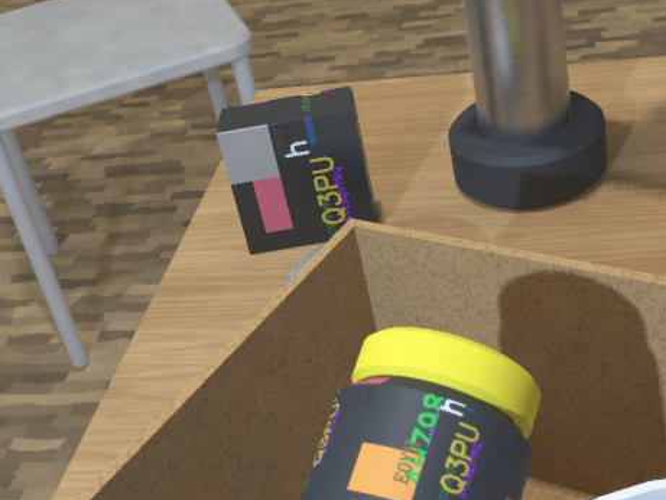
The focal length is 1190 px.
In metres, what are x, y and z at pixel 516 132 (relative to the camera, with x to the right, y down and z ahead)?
(0.104, -0.067, 0.672)

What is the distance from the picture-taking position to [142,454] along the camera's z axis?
1.285ft

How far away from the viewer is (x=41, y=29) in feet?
6.45

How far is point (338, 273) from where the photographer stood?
0.47 metres

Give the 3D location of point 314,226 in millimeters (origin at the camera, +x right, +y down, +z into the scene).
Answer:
(-11, -14, 687)

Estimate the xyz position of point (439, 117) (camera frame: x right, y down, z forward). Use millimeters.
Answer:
(71, -88, 794)

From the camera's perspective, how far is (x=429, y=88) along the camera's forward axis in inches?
32.73

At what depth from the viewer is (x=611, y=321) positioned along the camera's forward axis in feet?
1.41

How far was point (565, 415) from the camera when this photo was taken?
1.547ft

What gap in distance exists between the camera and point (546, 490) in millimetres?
497

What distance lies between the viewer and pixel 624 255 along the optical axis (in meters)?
0.63

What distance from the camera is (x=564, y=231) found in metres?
0.66
